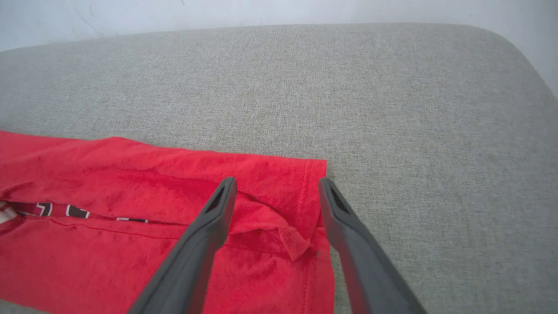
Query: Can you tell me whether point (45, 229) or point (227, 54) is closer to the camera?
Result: point (45, 229)
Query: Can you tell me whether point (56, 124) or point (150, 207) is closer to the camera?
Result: point (150, 207)
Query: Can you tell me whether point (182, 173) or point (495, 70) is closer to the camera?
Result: point (182, 173)
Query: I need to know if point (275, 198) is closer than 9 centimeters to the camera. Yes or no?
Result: No.
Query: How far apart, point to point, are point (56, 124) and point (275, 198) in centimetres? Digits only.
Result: 27.6
